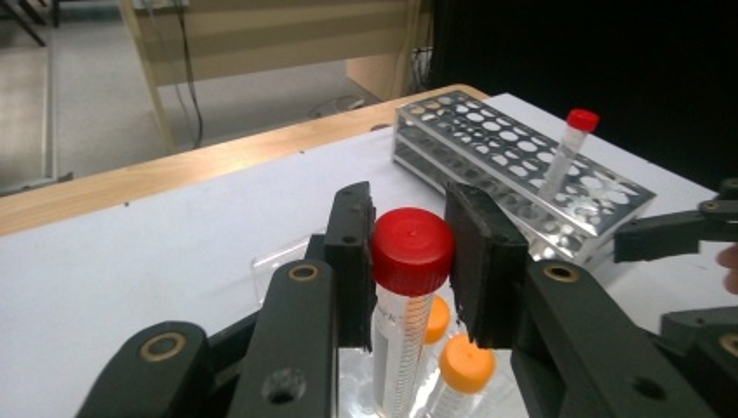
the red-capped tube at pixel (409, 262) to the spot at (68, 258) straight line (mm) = 358
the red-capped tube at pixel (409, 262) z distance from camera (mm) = 90
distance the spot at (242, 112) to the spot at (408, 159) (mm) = 1804
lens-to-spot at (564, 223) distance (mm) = 297
